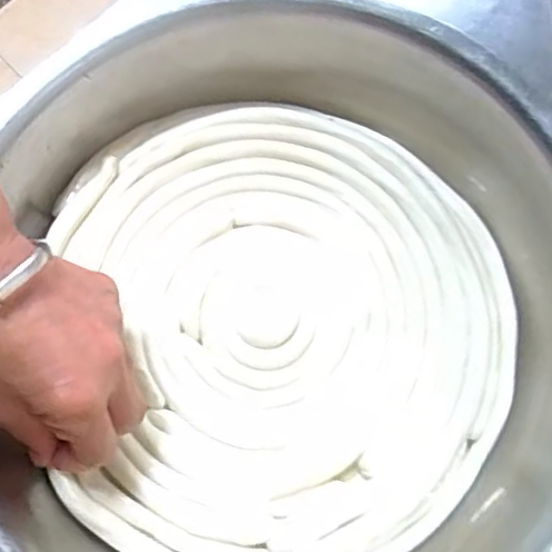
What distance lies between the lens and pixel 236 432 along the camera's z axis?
1.316 ft

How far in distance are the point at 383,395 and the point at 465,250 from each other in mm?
99

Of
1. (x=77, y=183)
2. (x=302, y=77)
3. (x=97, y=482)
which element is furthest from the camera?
(x=302, y=77)

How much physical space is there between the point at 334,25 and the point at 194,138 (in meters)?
0.110

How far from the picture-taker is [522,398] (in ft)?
1.388

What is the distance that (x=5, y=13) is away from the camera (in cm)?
136.6

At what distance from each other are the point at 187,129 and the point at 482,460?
26.0cm

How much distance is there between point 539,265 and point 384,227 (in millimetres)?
92

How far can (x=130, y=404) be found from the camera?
35.2cm

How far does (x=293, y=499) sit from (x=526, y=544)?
11.7 centimetres

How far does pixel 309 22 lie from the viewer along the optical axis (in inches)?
15.88

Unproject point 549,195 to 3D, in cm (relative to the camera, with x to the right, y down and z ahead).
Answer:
(15.1, -4.6, 39.9)

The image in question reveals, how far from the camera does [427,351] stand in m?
0.409

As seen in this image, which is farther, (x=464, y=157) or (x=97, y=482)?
(x=464, y=157)

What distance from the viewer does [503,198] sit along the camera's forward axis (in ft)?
1.458

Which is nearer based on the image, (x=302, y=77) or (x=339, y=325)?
(x=339, y=325)

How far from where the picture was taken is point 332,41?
411 millimetres

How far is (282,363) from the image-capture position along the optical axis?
406 mm

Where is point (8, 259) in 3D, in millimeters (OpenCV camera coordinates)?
(-122, -7, 312)

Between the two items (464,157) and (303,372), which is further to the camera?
(464,157)

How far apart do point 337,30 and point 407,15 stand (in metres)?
0.041

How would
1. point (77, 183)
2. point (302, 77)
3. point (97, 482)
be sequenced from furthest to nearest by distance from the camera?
point (302, 77) > point (77, 183) > point (97, 482)

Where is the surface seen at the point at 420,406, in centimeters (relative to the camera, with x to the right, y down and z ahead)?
(7.9, 7.1, 40.5)
